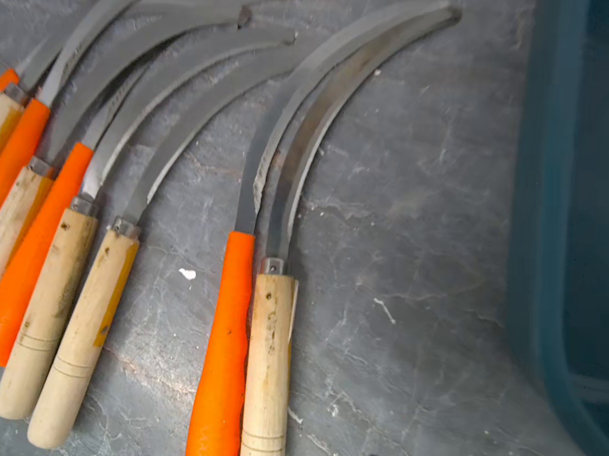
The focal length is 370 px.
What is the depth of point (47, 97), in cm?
25.4
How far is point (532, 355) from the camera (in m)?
0.119
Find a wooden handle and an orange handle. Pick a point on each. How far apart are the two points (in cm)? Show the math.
Wooden handle: at (263, 441), depth ≈ 18.5 cm
Orange handle: at (213, 443), depth ≈ 19.6 cm
Gap in the image plane ≈ 2.7 cm
Depth gap = 19.6 − 18.5 = 1.1 cm
Straight-line distance = √(gap in the image plane² + depth gap²) = √(2.7² + 1.1²) = 2.9 cm
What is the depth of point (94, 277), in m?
0.217
